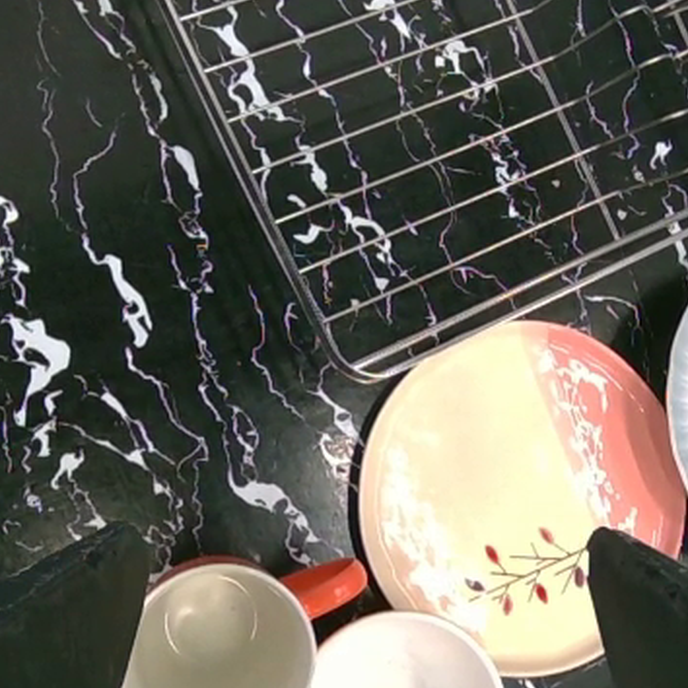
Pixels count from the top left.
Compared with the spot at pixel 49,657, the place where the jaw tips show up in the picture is higher.
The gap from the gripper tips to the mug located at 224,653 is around 22 cm.
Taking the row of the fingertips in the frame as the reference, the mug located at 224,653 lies below it.
